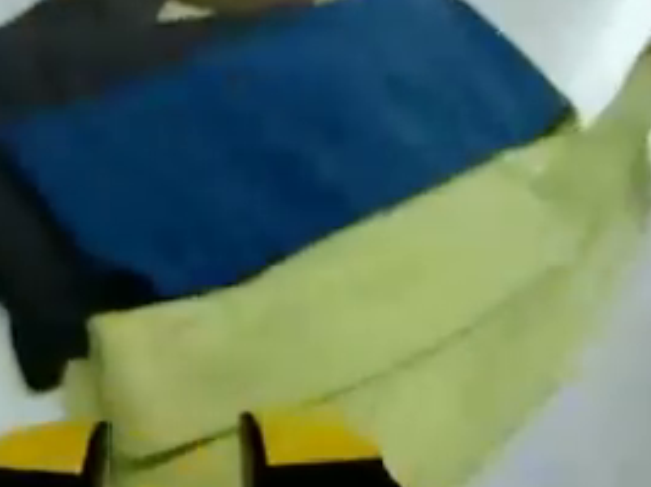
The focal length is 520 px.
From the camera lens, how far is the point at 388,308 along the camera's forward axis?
193mm

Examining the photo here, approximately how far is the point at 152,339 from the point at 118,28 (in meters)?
0.147

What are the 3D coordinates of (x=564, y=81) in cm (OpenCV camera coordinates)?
(19.7, -11.5, 36.4)

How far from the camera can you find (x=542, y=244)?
250mm

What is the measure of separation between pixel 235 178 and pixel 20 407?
110 millimetres

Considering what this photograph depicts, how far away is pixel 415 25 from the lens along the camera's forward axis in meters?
0.292

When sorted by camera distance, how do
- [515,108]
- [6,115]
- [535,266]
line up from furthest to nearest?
1. [515,108]
2. [535,266]
3. [6,115]

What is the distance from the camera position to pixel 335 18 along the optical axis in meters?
0.265

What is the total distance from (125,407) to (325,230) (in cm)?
9.7

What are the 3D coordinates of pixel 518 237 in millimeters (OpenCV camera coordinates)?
(96, -1, 244)

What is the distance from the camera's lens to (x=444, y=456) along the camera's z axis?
0.568ft

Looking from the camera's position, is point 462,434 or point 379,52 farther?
point 379,52

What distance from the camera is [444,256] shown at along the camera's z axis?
0.218 m

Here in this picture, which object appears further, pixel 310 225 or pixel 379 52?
pixel 379 52

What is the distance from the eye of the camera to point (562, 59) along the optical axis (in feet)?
1.260

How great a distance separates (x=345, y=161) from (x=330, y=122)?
0.021m

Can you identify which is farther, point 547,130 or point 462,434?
point 547,130

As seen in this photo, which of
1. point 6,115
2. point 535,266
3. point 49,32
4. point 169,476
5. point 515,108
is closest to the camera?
point 169,476

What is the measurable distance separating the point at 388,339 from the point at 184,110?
0.118 metres

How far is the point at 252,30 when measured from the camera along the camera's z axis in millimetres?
237

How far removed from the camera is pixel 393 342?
0.187 m

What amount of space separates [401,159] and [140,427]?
0.513 feet

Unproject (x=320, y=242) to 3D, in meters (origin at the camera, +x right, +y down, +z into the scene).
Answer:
(-0.002, 0.000, 0.195)
